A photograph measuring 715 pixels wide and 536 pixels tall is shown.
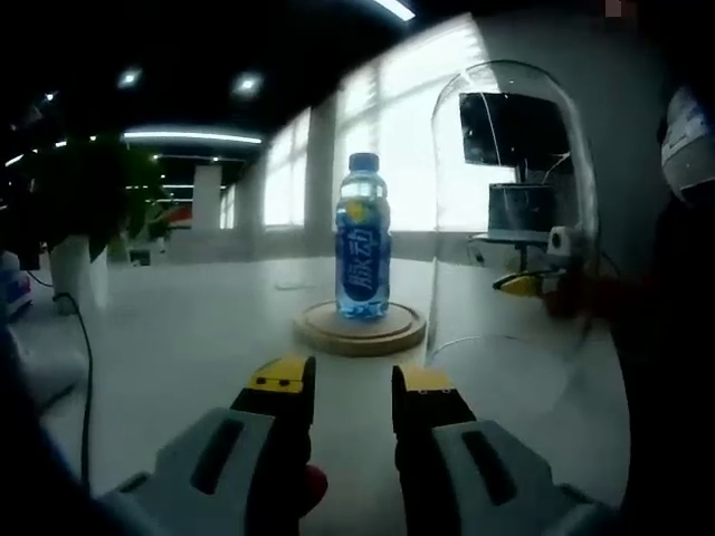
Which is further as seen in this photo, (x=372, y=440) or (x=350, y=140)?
(x=350, y=140)

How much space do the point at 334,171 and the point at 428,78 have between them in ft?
4.343

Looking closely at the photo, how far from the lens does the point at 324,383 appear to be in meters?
0.193

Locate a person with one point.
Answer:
[682,279]

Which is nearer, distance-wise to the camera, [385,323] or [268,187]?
[385,323]

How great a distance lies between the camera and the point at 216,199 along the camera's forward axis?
13.313 feet

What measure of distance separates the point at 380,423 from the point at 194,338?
261mm

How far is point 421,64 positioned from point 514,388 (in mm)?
2177

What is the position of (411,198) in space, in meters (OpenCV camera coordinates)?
(0.340, -0.470, 1.673)

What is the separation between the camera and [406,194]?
171.0cm

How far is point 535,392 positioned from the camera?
0.476ft

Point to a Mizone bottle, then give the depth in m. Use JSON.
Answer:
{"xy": [363, 240], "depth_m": 0.282}

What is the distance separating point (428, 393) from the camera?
82 mm

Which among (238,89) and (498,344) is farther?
(238,89)

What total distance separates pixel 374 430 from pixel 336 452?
3.3 cm

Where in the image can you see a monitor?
[508, 128]

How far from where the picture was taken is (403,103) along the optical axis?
5.269 ft

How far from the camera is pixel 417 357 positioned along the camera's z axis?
24.0 centimetres

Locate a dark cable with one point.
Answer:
(89, 370)

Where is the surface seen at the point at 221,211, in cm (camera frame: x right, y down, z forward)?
(-298.3, -105.4, 420.9)

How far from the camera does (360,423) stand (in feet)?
0.458

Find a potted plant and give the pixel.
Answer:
(78, 212)

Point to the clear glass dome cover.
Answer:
(512, 212)
